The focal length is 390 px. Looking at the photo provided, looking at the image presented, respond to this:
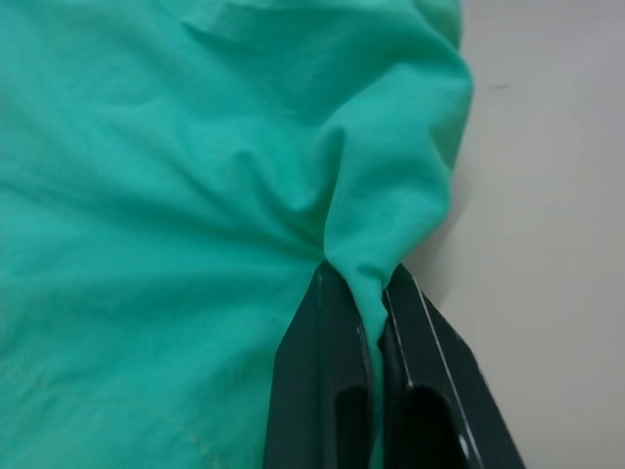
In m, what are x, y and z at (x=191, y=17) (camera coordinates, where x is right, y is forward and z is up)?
(-0.034, 0.107, 0.062)

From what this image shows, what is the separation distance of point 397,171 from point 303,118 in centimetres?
3.4

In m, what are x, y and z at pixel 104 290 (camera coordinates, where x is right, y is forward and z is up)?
(-0.049, 0.090, -0.013)

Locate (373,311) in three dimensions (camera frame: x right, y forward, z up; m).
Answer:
(0.011, 0.067, -0.014)

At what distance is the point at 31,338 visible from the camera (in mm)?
85

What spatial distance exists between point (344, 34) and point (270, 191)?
4.0 centimetres

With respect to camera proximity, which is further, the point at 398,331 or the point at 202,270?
the point at 202,270

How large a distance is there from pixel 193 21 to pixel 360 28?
5.1 centimetres

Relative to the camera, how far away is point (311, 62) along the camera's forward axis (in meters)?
0.09

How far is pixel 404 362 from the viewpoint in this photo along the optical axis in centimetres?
6.0

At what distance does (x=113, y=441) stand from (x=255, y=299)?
0.04m

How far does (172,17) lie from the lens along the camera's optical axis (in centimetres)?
11.0

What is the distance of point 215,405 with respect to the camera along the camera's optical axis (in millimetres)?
76

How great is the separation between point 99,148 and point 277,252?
0.190 ft

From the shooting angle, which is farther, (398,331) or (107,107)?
(107,107)

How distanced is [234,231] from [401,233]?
4.3 cm

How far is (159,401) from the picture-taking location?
77 mm

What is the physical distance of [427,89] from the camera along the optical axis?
0.08 m

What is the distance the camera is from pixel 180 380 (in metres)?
0.08

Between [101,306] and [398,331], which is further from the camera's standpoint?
[101,306]

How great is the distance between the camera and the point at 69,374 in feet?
0.27
